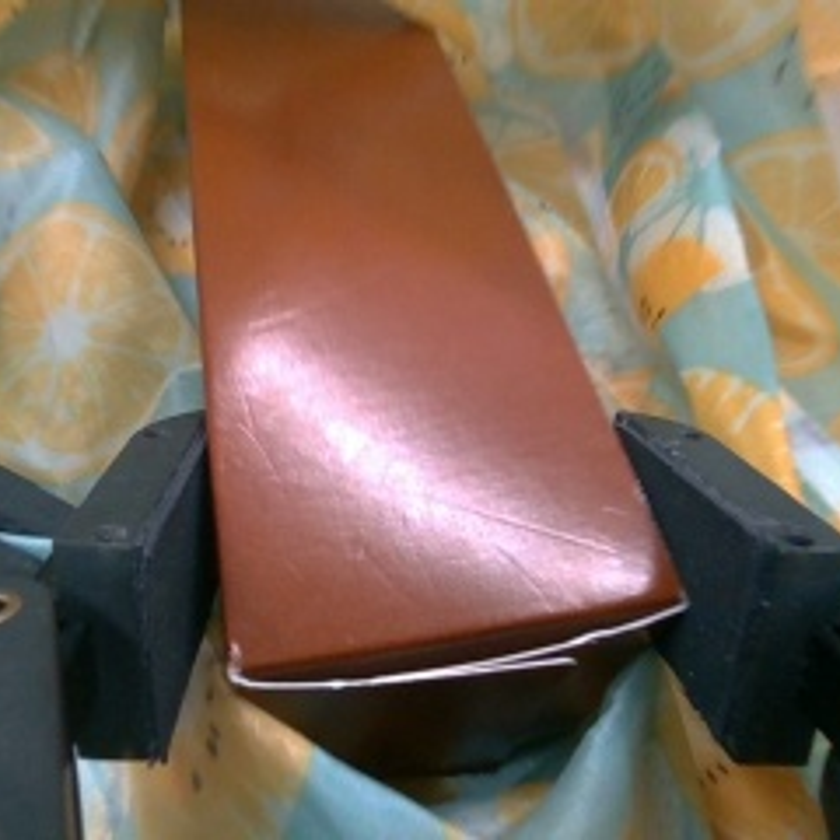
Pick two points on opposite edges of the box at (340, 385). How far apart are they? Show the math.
Real span ≈ 4.3 cm
Edges: (208, 397), (577, 364)
Span in the image = √((577 - 208)² + (397 - 364)²) = 370 px
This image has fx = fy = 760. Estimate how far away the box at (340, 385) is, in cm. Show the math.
Depth = focal length × real span / span in the image = 760 × 4.3 / 370 = 8.8 cm
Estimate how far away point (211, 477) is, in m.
0.08
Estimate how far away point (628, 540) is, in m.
0.08
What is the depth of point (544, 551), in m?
0.07
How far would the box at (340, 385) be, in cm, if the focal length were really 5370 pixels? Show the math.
Depth = focal length × real span / span in the image = 5370 × 4.3 / 370 = 62.4 cm
